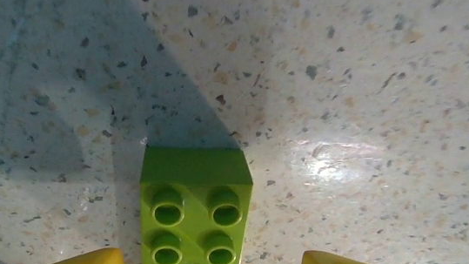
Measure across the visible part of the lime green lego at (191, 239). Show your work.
True size ~ 3.0 cm
Opposite edges: (143, 239), (243, 239)
Size in the image = 243 - 143 = 100 px
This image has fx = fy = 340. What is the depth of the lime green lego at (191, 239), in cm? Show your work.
Depth = focal length * true size / size in the image = 340 * 3.0 / 100 = 10.2 cm
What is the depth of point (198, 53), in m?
0.095
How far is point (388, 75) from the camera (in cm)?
10.1
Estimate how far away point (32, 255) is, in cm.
12.6
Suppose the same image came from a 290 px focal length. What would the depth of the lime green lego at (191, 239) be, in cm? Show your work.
Depth = focal length * true size / size in the image = 290 * 3.0 / 100 = 8.7 cm
